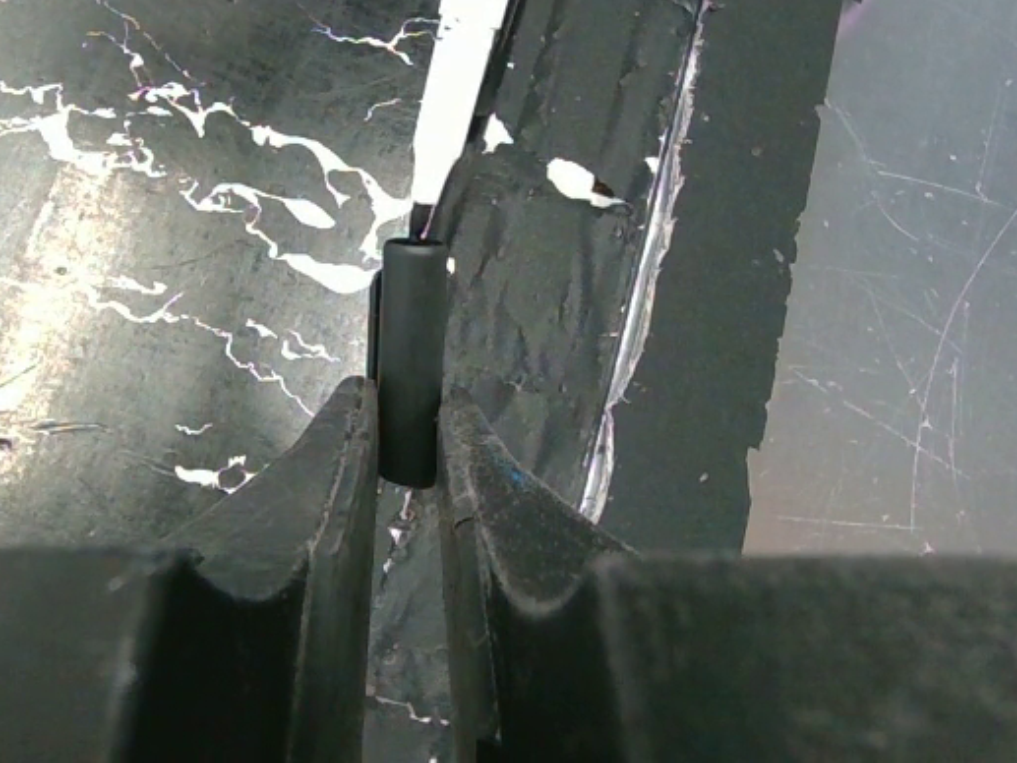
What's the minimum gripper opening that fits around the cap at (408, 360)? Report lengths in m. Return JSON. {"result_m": 0.012}
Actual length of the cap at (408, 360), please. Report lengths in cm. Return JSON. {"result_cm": 4.1}
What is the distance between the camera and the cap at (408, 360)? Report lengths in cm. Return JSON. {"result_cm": 14.3}
